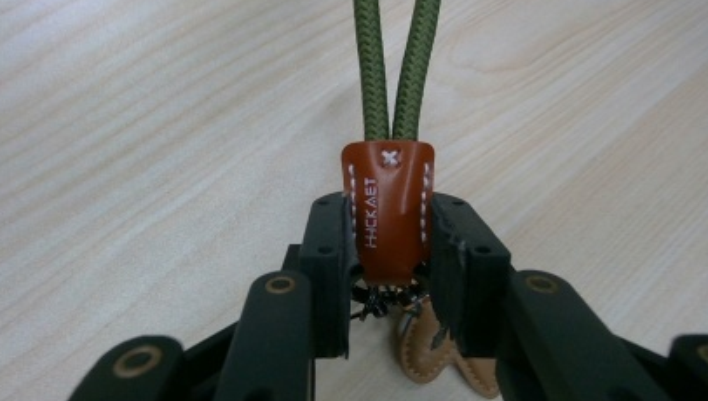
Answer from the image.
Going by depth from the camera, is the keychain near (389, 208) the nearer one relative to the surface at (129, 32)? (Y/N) Y
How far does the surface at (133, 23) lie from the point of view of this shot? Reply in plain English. Seen from the camera, the surface at (133, 23) lies at a depth of 145 millimetres.
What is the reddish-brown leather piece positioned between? It is between the two black jaws of the gripper.
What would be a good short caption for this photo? Robot gripper holding a leather-trimmed cord
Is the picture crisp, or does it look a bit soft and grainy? It looks a bit soft and grainy, though the main objects are still easy to make out.
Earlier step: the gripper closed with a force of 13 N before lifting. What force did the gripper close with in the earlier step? It closed with a force of 13 N.
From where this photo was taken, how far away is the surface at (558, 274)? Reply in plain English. The z-distance from the camera to the surface at (558, 274) is 142 millimetres.
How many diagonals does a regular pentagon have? A regular pentagon has five diagonals.
